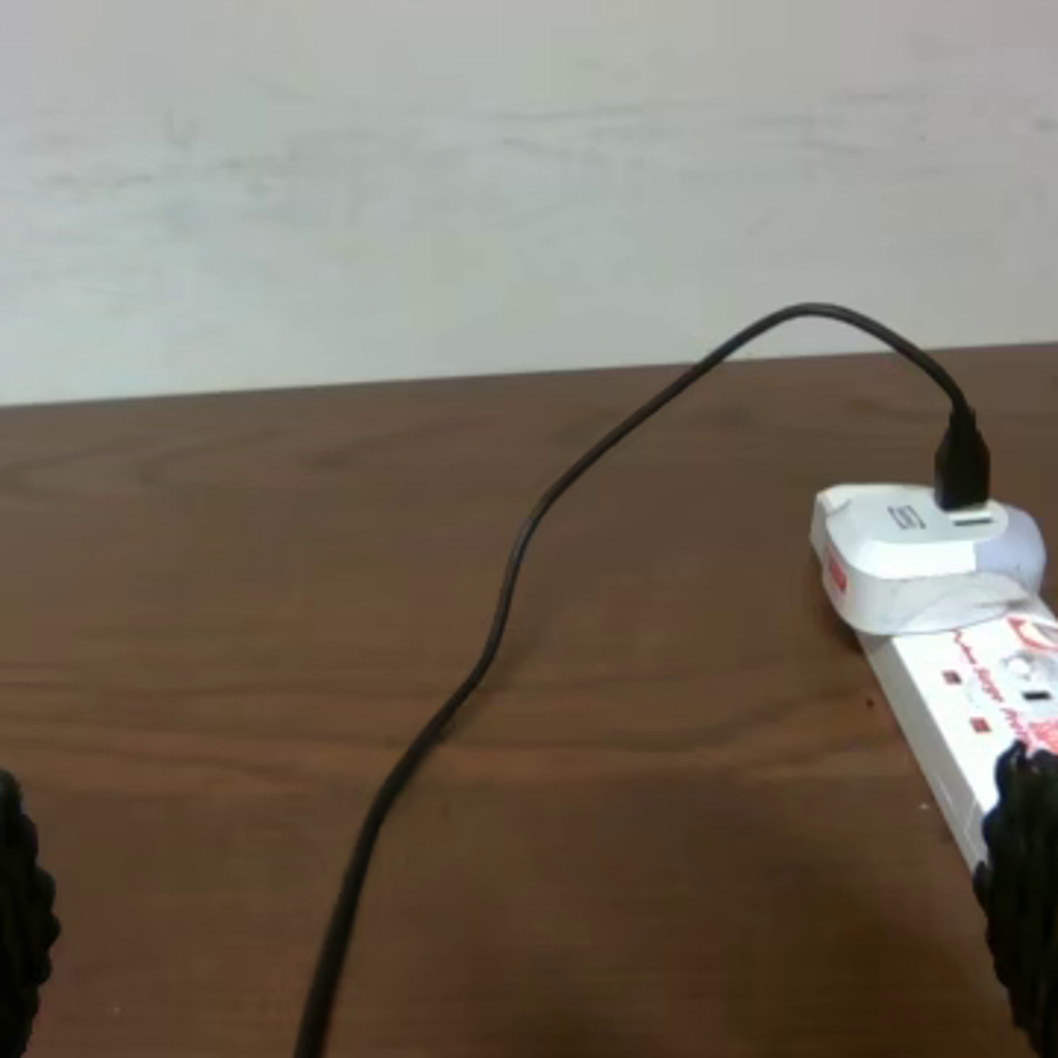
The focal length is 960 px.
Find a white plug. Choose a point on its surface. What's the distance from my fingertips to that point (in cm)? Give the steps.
Where the fingertips would meet: at (492, 874), depth ≈ 9.5 cm
White plug: at (930, 568), depth ≈ 31.7 cm
Ahead = object depth − fingertip depth = 31.7 − 9.5 = 22.2 cm
Right of the fingertips ≈ 14.5 cm
Down from the fingertips ≈ -2.0 cm
Distance = √(ahead² + right² + down²) = √(22.2² + 14.5² + (-2.0)²) = 26.6 cm
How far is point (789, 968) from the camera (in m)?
0.26
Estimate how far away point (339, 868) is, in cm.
29.5
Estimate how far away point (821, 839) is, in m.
0.29
